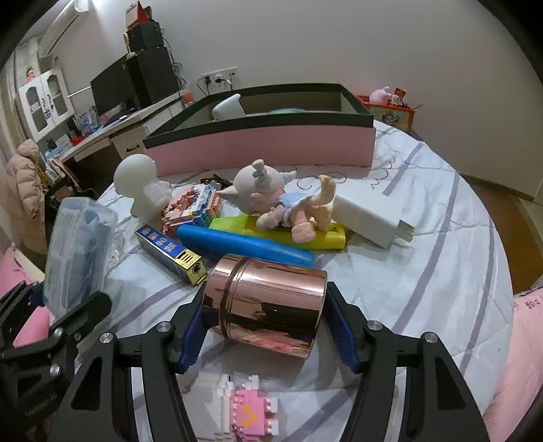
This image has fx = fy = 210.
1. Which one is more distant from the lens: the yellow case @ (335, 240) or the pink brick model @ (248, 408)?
The yellow case
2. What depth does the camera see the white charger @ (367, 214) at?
~5.1 in
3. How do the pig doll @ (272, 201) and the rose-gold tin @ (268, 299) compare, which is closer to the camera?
The rose-gold tin
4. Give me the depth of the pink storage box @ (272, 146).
~8.2 in
